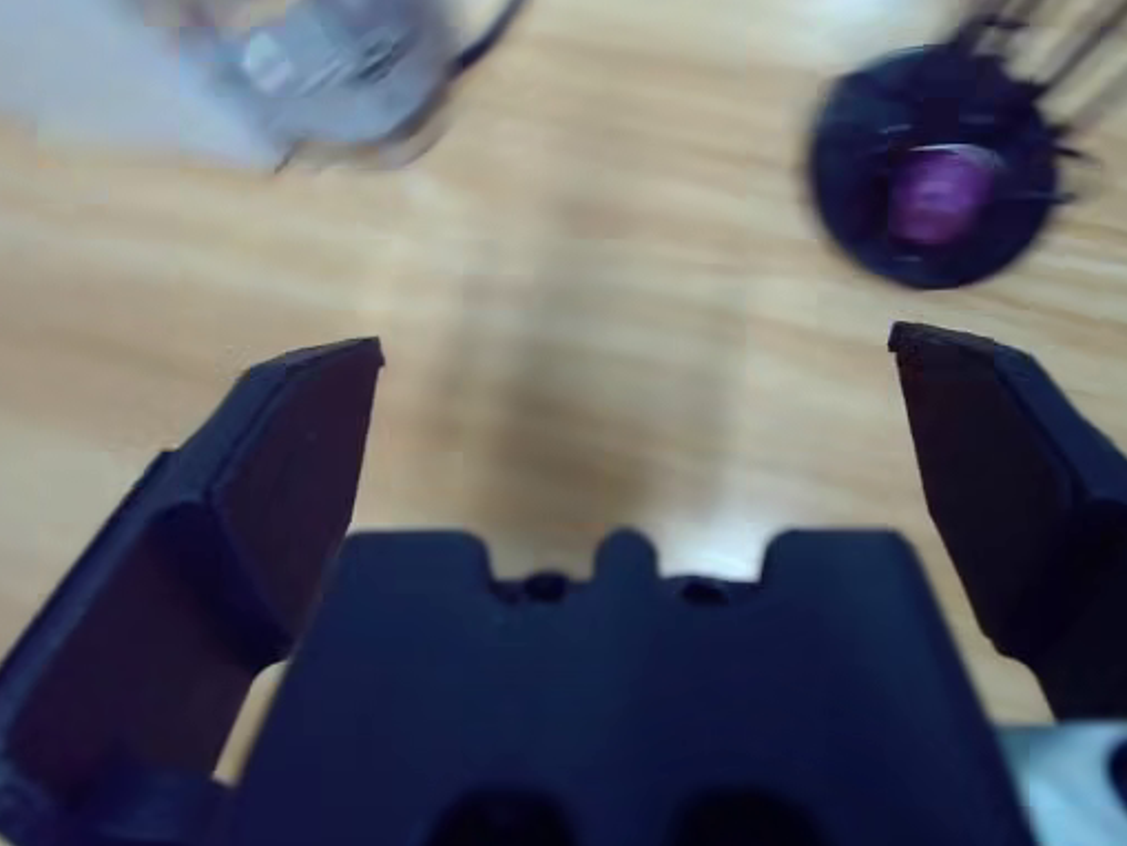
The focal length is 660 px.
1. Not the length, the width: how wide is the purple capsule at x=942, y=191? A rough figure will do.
~3 centimetres.
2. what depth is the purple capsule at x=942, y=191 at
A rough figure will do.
~24 centimetres.
